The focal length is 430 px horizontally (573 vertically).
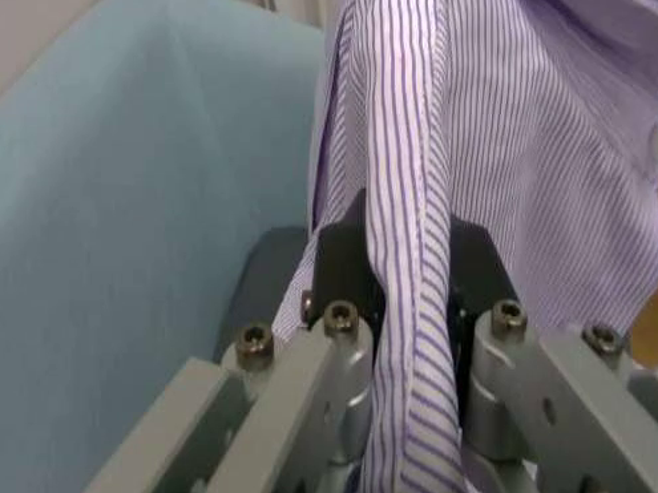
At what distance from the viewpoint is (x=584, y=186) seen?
176 millimetres

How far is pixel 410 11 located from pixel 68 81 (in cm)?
49.4

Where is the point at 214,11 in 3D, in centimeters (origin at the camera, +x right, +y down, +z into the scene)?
(-16.6, -25.7, 62.8)

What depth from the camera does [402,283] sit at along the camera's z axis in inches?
4.01

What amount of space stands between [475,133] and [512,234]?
1.57 inches

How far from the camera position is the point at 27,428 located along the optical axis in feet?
1.403

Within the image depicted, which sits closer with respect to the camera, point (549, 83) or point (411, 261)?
point (411, 261)

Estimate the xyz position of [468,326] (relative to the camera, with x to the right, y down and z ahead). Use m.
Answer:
(0.033, 0.014, 0.100)

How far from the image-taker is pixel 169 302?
2.084ft

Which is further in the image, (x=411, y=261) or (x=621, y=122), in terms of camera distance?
(x=621, y=122)

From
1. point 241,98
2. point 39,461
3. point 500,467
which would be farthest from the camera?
point 241,98

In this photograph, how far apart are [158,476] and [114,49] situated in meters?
0.578

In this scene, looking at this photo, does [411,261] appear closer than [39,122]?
Yes

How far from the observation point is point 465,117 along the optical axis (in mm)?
165

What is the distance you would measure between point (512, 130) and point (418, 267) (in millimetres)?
95

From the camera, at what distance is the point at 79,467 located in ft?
1.600

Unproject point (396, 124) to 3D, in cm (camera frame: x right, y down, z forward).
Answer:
(1.9, -2.5, 11.6)

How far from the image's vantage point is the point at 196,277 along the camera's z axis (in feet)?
2.304

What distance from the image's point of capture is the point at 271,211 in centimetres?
79.6

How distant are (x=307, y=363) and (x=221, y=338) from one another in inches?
27.07

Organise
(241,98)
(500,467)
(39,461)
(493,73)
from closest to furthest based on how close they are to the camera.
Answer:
(500,467) → (493,73) → (39,461) → (241,98)

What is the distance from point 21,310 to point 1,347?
0.095 feet

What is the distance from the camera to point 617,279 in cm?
18.1
